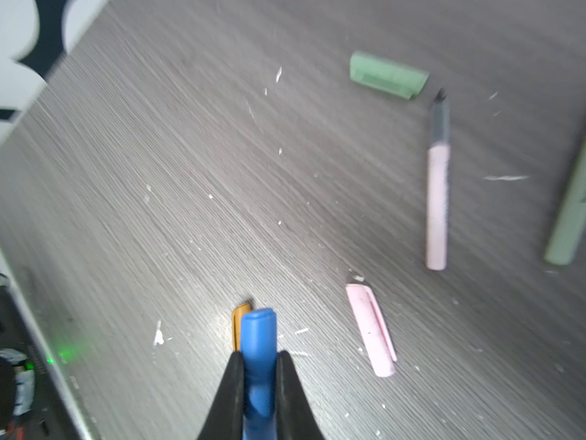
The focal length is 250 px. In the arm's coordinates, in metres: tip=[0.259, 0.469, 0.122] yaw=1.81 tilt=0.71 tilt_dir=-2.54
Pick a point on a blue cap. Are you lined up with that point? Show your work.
Blue cap: at (259, 330)
Where the gripper would land if it went straight down: (256, 363)
Offset right in the picture ≈ 0.005 m
Offset up in the picture ≈ 0.014 m
Picture right, in the arm's axes = (cos(yaw), sin(yaw)) = (cos(1.81), sin(1.81)) = (-0.237, 0.972)
Picture up, in the arm's axes = (-sin(yaw), cos(yaw)) = (-0.972, -0.237)
Move = offset right × picture right + offset up × picture up = 0.005 × (-0.237, 0.972) + 0.014 × (-0.972, -0.237) = (-0.015, 0.002) m
Target = tip + move = (0.259, 0.469) + (-0.015, 0.002) = (0.244, 0.471) m
Length of the move = √((-0.015)² + 0.002²) = 0.015 m
Lined up (within 0.02 m)? 0.015 < 0.02, so yes
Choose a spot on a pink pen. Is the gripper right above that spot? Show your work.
Pink pen: at (437, 205)
Where the gripper would land if it went straight down: (256, 363)
Offset right in the picture ≈ 0.102 m
Offset up in the picture ≈ 0.074 m
Picture right, in the arm's axes = (cos(yaw), sin(yaw)) = (cos(1.81), sin(1.81)) = (-0.237, 0.972)
Picture up, in the arm's axes = (-sin(yaw), cos(yaw)) = (-0.972, -0.237)
Move = offset right × picture right + offset up × picture up = 0.102 × (-0.237, 0.972) + 0.074 × (-0.972, -0.237) = (-0.096, 0.082) m
Target = tip + move = (0.259, 0.469) + (-0.096, 0.082) = (0.163, 0.551) m
Length of the move = √((-0.096)² + 0.082²) = 0.126 m
Lined up (within 0.02 m)? 0.126 ≥ 0.02, so no
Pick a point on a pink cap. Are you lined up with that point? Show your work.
Pink cap: at (373, 330)
Where the gripper would land if it went straight down: (256, 363)
Offset right in the picture ≈ 0.054 m
Offset up in the picture ≈ -0.005 m, after correcting for the viewing angle (in raw pixels, the point is above the landing spot)
Picture right, in the arm's axes = (cos(yaw), sin(yaw)) = (cos(1.81), sin(1.81)) = (-0.237, 0.972)
Picture up, in the arm's axes = (-sin(yaw), cos(yaw)) = (-0.972, -0.237)
Move = offset right × picture right + offset up × picture up = 0.054 × (-0.237, 0.972) + (-0.005) × (-0.972, -0.237) = (-0.008, 0.054) m
Target = tip + move = (0.259, 0.469) + (-0.008, 0.054) = (0.251, 0.523) m
Length of the move = √((-0.008)² + 0.054²) = 0.055 m
Lined up (within 0.02 m)? 0.055 ≥ 0.02, so no
